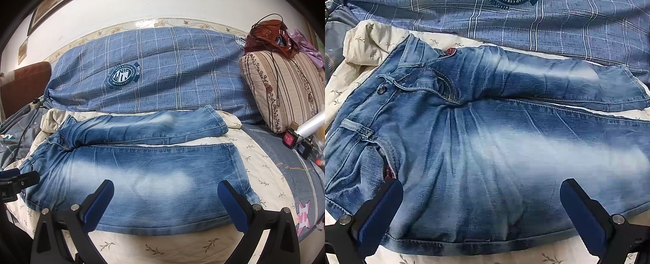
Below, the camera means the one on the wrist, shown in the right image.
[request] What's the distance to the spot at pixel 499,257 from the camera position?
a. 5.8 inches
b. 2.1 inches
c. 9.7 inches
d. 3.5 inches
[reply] a. 5.8 inches
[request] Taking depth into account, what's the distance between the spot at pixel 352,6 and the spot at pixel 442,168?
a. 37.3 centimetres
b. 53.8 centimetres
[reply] b. 53.8 centimetres
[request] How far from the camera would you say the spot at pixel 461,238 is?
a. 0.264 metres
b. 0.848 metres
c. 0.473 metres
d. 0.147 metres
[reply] d. 0.147 metres
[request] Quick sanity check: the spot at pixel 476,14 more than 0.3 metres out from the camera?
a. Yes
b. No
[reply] a. Yes
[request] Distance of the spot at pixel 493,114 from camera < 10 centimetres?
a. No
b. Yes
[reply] a. No
